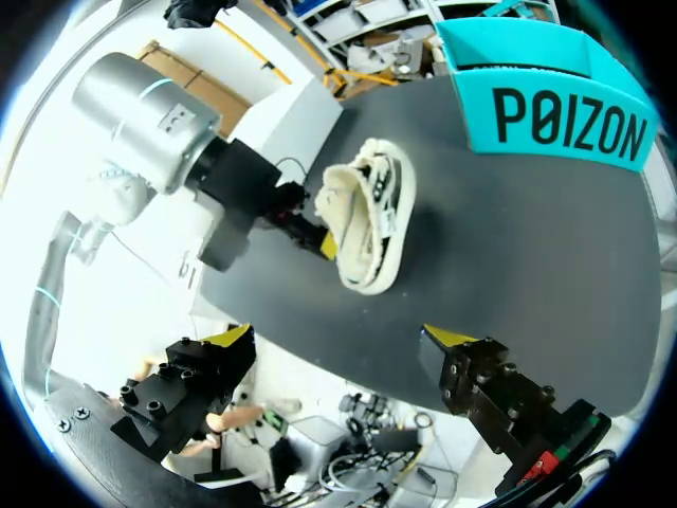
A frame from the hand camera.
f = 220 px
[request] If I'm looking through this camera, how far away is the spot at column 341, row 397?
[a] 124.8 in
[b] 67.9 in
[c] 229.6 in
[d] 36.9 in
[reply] [d] 36.9 in
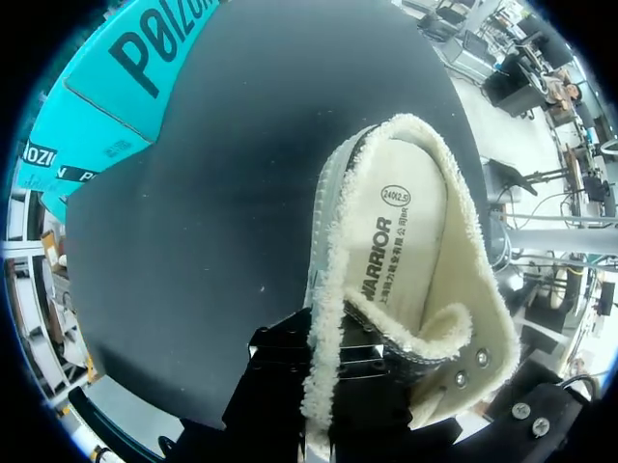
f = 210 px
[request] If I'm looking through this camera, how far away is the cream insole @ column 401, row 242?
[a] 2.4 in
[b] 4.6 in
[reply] [b] 4.6 in
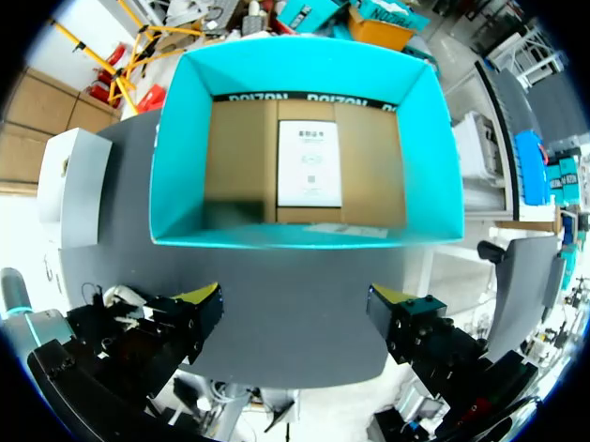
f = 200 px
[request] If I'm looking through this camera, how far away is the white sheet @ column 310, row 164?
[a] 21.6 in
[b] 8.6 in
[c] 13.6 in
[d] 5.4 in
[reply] [c] 13.6 in
